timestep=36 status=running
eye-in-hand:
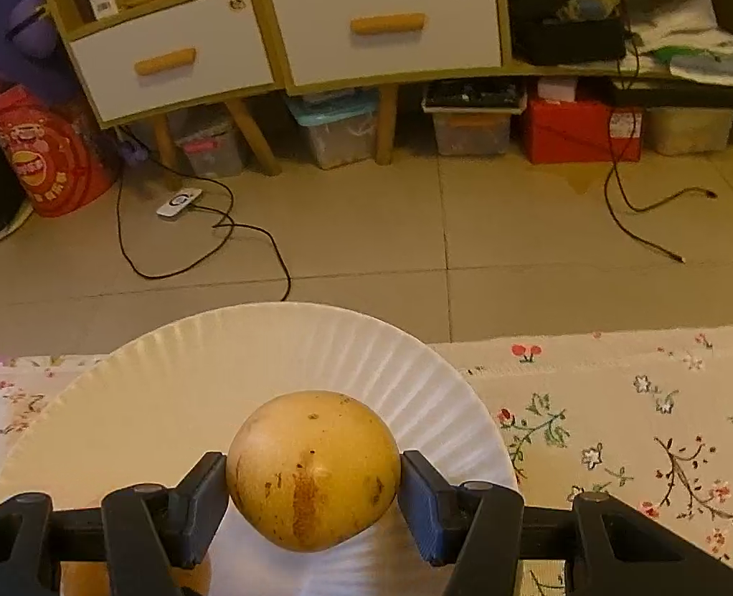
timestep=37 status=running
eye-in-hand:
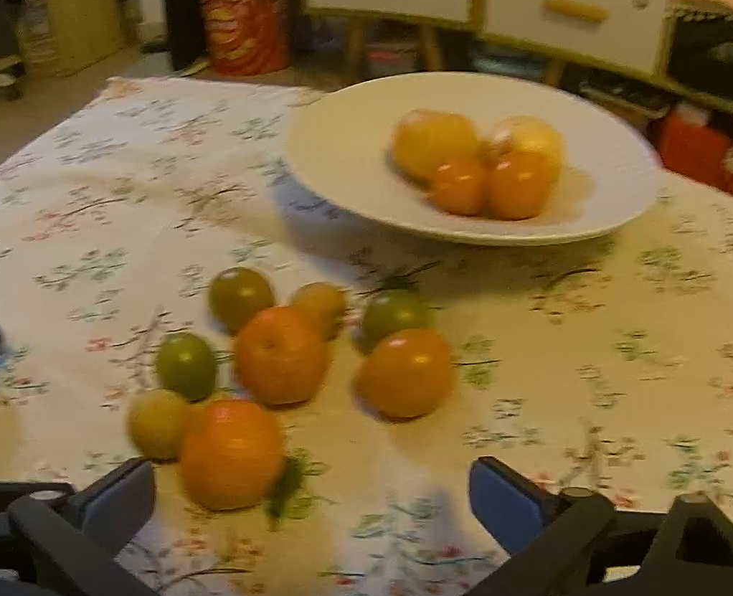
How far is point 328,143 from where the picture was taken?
30.3 cm.
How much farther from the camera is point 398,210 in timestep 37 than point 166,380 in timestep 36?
4.6 cm.
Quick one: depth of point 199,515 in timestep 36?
9.6 cm.
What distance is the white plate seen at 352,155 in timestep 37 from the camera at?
30.6 cm.
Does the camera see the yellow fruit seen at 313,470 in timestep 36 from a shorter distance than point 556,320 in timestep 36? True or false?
True.
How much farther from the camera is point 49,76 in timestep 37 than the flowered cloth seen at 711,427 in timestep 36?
130.1 cm.
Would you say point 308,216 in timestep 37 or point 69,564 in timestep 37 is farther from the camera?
Point 308,216 in timestep 37.
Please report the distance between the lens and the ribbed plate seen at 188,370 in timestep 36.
22.0 cm.
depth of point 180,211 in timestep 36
99.2 cm.
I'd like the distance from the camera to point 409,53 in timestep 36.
82.5 cm.
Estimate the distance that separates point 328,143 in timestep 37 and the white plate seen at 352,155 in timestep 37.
1.6 cm.
